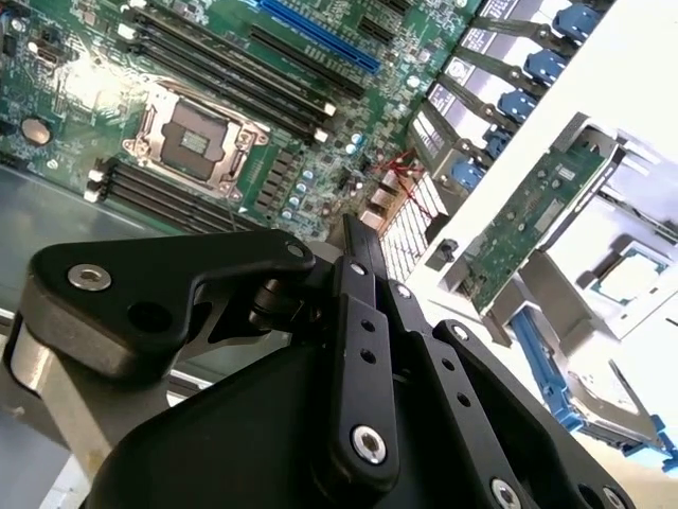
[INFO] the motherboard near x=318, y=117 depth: 12.4 inches
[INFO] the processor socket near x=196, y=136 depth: 13.0 inches
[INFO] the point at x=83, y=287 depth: 2.6 inches
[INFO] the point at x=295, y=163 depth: 13.4 inches
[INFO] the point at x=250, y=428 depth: 2.5 inches
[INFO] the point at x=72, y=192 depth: 14.0 inches
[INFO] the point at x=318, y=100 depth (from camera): 12.3 inches
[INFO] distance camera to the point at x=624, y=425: 12.6 inches
